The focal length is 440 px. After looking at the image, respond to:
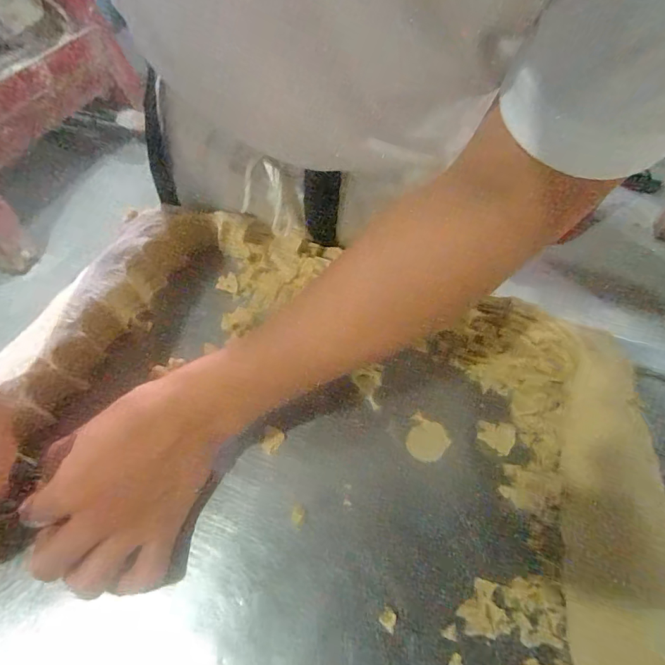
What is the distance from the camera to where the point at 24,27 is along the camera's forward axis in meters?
1.559

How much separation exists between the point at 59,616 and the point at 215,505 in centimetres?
11.0

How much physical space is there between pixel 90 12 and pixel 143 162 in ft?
2.027

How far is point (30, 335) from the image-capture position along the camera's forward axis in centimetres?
35.0

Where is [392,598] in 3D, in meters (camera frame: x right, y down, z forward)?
(0.038, 0.167, 0.277)

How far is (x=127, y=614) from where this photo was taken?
0.278 m

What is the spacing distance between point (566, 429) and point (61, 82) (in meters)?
1.817

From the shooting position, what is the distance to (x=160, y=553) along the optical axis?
0.917ft

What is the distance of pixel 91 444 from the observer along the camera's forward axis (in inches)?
10.78

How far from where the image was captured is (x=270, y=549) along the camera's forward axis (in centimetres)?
29.7

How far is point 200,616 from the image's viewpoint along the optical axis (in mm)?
276

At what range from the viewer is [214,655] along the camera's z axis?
0.263 meters

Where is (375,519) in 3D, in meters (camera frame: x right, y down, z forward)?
(0.030, 0.130, 0.307)

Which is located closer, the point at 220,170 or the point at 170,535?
the point at 170,535

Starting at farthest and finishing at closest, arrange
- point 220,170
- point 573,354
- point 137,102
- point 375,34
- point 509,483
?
1. point 137,102
2. point 220,170
3. point 573,354
4. point 509,483
5. point 375,34

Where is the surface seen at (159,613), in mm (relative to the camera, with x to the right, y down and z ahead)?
(-109, 177, 277)

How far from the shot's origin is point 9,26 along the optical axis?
1.548 meters

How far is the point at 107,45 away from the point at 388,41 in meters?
1.725

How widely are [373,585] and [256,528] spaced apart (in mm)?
86

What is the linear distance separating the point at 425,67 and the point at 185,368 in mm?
235

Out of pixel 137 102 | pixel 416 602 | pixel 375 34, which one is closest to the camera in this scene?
pixel 375 34

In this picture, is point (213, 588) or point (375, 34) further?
point (213, 588)

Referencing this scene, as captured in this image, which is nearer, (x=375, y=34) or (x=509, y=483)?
(x=375, y=34)
